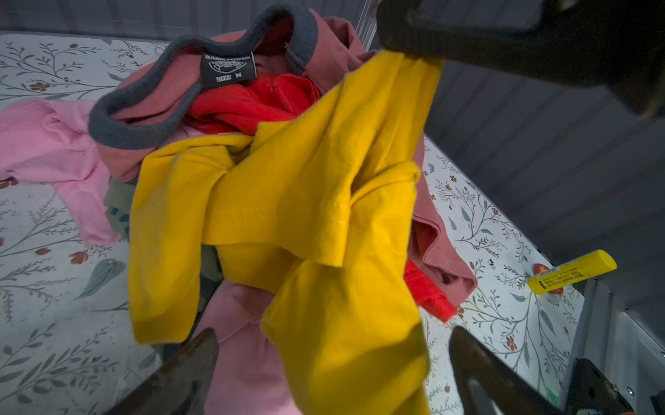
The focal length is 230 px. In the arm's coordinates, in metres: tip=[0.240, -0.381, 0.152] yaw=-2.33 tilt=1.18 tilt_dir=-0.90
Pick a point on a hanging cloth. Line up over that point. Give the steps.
Hanging cloth: pixel (306, 186)
Where the gripper would land: (330, 342)
Gap right in the image ≈ -0.018 m
Gap up in the image ≈ 0.063 m
Image right, in the arm's axes = (cos(yaw), sin(yaw)) = (cos(-2.33), sin(-2.33)) = (-0.688, -0.725)
Image up, in the arm's axes = (-sin(yaw), cos(yaw)) = (0.725, -0.688)
Move = gap right × image right + gap up × image up = -0.018 × (-0.688, -0.725) + 0.063 × (0.725, -0.688) = (0.058, -0.030) m
Goal = tip + move = (0.240, -0.381) + (0.058, -0.030) = (0.298, -0.411) m
Distance to move = √(0.058² + (-0.030)²) = 0.065 m
Lined up to begin with (within 0.02 m)? 0.065 ≥ 0.02, so no
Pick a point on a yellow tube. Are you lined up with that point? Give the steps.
Yellow tube: pixel (572, 271)
Where the gripper would land: (330, 342)
Gap right in the image ≈ 0.372 m
Gap up in the image ≈ 0.118 m
Image right, in the arm's axes = (cos(yaw), sin(yaw)) = (cos(-2.33), sin(-2.33)) = (-0.688, -0.725)
Image up, in the arm's axes = (-sin(yaw), cos(yaw)) = (0.725, -0.688)
Move = gap right × image right + gap up × image up = 0.372 × (-0.688, -0.725) + 0.118 × (0.725, -0.688) = (-0.170, -0.351) m
Goal = tip + move = (0.240, -0.381) + (-0.170, -0.351) = (0.070, -0.732) m
Distance to move = √((-0.170)² + (-0.351)²) = 0.390 m
Lined up (within 0.02 m)? 0.390 ≥ 0.02, so no
